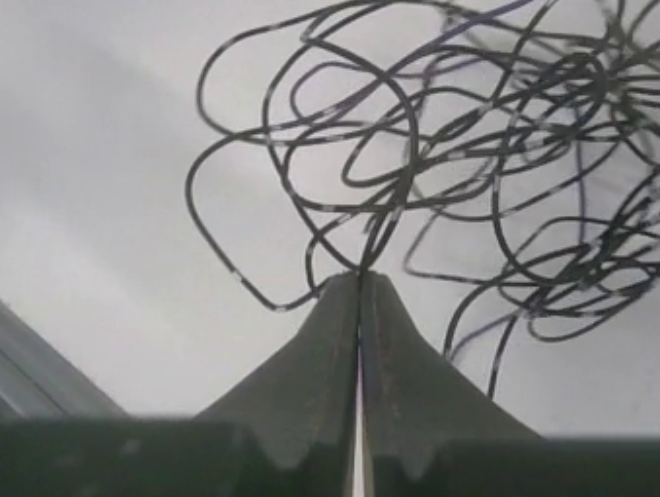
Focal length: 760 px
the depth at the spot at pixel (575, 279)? 25.3 cm
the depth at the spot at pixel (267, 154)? 32.0 cm
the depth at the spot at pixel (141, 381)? 35.0 cm
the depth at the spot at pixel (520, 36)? 26.7 cm
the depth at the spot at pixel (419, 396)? 8.7 cm
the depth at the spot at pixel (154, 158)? 35.2 cm
